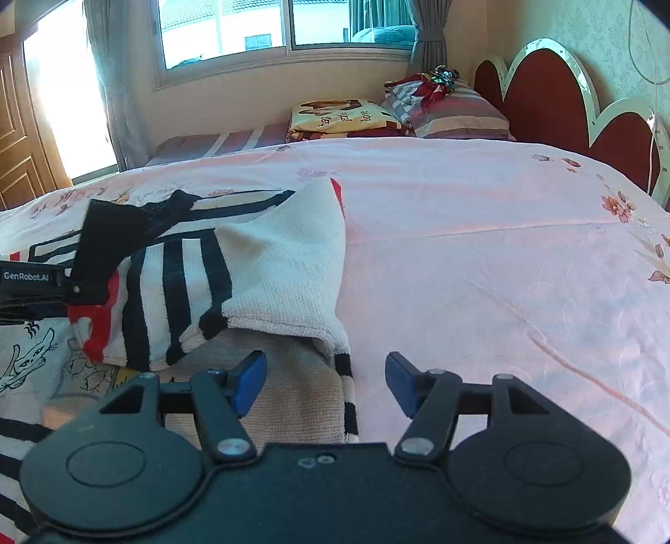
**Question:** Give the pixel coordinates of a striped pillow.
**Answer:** [456, 111]

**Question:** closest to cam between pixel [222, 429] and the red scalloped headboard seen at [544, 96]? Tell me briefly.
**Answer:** I'd say pixel [222, 429].

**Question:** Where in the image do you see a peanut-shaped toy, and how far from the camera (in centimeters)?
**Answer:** There isn't a peanut-shaped toy in this view.

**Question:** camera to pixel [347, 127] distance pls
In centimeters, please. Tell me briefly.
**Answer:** That's 115.4 centimetres.

